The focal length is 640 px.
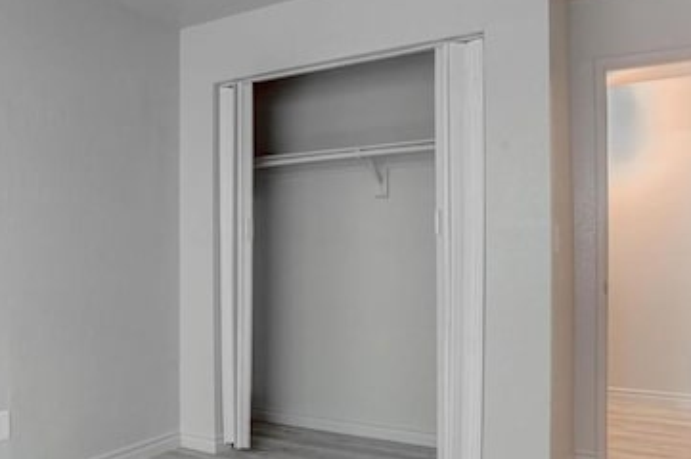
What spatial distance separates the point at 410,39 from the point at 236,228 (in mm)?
1374

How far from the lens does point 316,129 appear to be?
418cm

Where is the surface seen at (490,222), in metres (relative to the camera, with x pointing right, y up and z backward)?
(0.64, 0.03, -2.90)

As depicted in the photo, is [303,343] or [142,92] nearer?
[142,92]

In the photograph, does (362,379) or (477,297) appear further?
(362,379)

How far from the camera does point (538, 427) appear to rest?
2.75m

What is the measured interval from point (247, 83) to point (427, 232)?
4.44 ft

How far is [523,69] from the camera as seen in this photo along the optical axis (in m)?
2.85

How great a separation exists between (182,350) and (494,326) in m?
1.83

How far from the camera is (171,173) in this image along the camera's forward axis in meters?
3.67

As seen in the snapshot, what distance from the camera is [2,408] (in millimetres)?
2656

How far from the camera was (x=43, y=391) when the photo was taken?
9.31 feet

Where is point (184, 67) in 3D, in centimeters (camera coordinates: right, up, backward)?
(-96, 96, -377)

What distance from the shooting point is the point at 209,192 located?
11.9 feet

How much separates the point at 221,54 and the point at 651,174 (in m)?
3.41

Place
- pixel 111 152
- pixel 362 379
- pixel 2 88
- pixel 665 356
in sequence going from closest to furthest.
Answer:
pixel 2 88 < pixel 111 152 < pixel 362 379 < pixel 665 356

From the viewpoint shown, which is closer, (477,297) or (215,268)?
(477,297)

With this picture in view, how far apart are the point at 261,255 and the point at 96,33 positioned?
1.75 metres

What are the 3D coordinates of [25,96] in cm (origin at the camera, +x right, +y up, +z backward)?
(-145, 60, -282)

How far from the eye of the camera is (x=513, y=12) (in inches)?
114

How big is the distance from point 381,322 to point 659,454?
1.70 meters

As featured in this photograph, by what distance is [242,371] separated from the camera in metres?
3.55

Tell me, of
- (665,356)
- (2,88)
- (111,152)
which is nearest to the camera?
(2,88)
